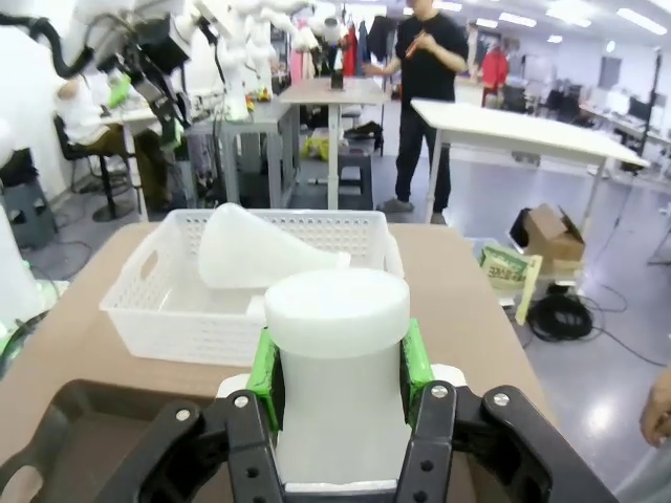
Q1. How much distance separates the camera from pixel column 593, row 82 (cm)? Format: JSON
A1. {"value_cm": 433.3}

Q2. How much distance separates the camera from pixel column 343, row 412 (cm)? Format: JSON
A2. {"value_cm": 12.7}

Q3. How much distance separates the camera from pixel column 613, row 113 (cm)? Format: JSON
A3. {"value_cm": 408.1}

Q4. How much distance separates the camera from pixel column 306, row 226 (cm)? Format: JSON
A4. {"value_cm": 48.2}

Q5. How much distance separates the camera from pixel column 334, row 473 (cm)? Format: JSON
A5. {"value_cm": 13.4}

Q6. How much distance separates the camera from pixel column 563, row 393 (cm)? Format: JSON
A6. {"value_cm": 129.3}

